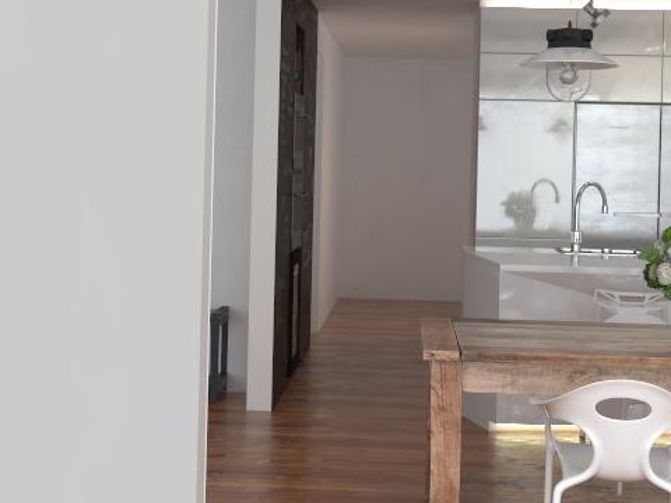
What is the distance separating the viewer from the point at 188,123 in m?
2.34

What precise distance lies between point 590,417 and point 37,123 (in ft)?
7.24

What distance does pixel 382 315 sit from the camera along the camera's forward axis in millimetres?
11508

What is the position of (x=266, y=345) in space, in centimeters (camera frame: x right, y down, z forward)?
(-38, 51, 685)

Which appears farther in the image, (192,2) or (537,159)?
(537,159)

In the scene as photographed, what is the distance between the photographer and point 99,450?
94.0 inches

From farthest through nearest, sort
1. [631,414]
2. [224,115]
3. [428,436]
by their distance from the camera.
[224,115] → [631,414] → [428,436]

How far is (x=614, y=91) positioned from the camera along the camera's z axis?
8.13m

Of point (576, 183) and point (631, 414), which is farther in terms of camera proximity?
point (576, 183)

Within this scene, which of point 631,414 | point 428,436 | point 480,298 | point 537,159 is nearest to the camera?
point 428,436

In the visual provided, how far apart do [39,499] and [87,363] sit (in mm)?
275

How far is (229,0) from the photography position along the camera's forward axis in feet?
23.9

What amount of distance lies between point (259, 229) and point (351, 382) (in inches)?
58.9

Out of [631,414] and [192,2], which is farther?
[631,414]

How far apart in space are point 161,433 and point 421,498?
115 inches

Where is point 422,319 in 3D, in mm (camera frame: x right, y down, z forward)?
(355, 274, 5074)

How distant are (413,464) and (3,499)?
3.49 meters

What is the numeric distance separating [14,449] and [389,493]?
298 centimetres

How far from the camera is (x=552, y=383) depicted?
4234mm

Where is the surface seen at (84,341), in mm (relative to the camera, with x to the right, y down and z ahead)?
(-478, 170, 2376)

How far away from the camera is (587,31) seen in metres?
4.55

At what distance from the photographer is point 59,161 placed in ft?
7.74

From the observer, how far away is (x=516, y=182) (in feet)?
26.9
